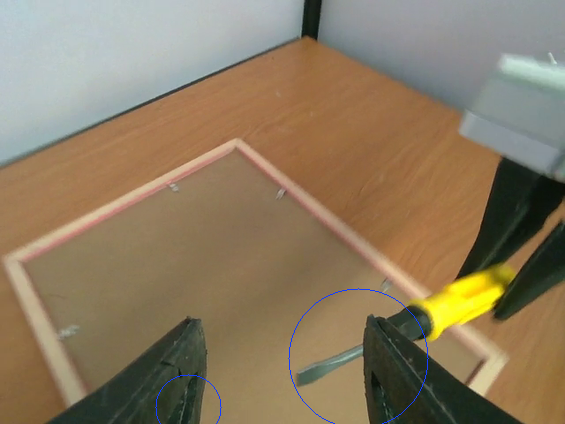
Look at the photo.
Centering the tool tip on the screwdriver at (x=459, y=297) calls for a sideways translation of 0.084 metres right.
